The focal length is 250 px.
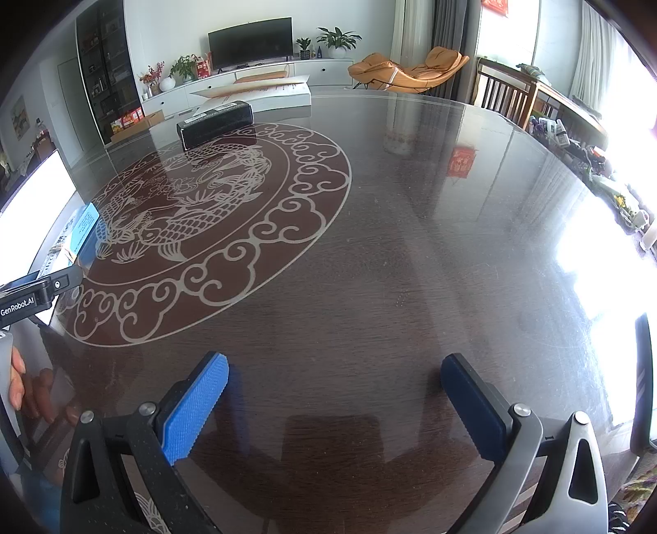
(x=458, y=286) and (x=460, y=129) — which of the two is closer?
(x=458, y=286)

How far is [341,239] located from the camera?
0.163 meters

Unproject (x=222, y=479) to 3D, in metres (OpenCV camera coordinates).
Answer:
(-0.050, 0.090, 0.082)

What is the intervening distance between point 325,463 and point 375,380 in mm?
45

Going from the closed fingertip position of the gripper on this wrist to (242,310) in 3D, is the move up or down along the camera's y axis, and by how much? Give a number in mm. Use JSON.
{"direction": "up", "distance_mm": 21}

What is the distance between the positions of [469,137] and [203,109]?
0.443 meters

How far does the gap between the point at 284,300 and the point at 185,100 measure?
311.6cm

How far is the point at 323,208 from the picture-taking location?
18.1 centimetres

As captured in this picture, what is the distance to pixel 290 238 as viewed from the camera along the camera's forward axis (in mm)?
164

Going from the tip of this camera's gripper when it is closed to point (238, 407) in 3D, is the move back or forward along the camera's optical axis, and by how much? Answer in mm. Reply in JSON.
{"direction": "back", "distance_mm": 26}

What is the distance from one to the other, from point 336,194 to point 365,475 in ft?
0.612

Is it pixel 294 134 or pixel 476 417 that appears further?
pixel 294 134

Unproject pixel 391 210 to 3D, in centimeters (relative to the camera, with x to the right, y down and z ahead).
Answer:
(4.5, -5.4, 18.1)

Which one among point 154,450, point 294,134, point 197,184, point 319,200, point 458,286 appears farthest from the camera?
point 294,134

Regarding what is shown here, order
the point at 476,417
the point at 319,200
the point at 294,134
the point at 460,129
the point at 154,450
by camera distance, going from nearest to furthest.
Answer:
1. the point at 154,450
2. the point at 476,417
3. the point at 319,200
4. the point at 294,134
5. the point at 460,129

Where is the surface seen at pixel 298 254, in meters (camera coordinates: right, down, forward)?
(-0.021, -0.018, 0.156)

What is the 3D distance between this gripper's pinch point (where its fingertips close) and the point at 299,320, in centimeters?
2.5

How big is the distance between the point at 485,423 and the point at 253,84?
55.2 cm

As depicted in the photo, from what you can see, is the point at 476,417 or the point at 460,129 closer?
the point at 476,417

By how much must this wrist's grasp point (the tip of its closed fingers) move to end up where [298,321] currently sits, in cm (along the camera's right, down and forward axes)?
(-1.9, -1.7, 0.1)

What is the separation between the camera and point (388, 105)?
0.358 metres

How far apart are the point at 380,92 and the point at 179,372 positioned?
585 mm

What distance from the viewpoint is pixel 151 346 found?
118 millimetres

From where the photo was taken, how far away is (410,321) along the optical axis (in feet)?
0.425

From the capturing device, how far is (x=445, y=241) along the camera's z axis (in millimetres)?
164

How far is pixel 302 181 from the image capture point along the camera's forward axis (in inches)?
7.98

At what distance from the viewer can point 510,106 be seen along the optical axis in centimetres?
124.7
